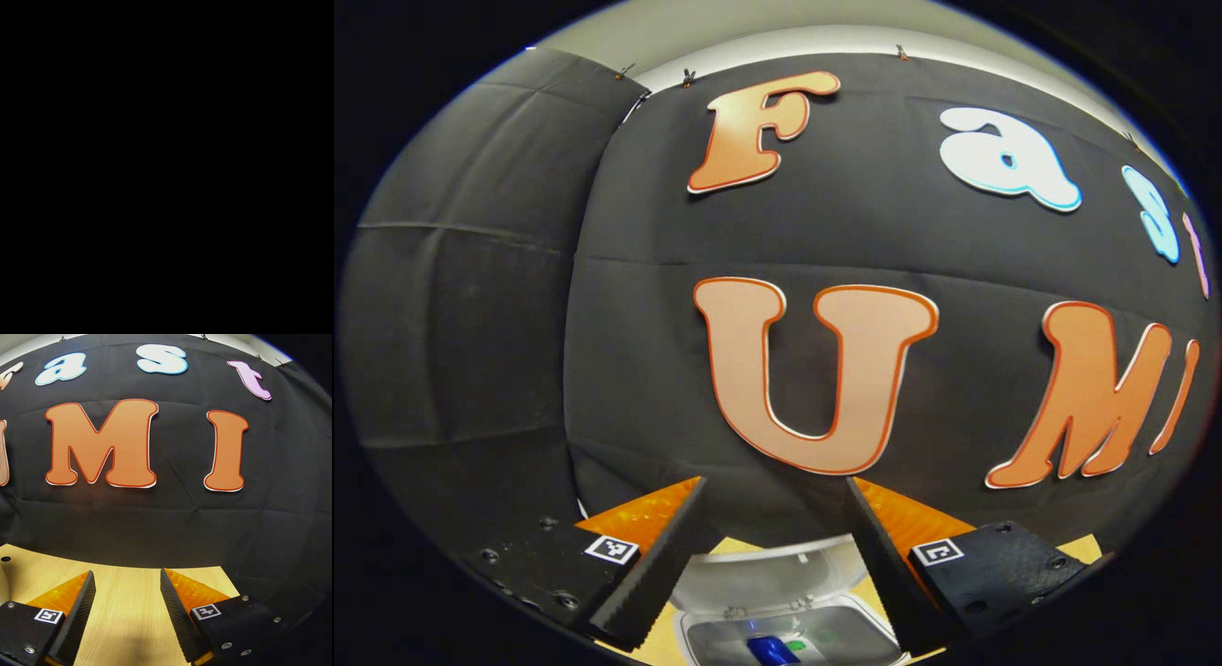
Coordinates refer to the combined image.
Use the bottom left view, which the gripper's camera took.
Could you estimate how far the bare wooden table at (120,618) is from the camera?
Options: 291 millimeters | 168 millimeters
291 millimeters
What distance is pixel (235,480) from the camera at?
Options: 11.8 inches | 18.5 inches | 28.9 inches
18.5 inches
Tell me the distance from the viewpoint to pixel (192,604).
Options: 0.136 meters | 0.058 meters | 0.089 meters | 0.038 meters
0.089 meters
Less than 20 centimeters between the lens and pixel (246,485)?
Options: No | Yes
No
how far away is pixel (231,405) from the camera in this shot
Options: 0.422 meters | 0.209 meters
0.422 meters
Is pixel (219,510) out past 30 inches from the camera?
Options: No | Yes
No
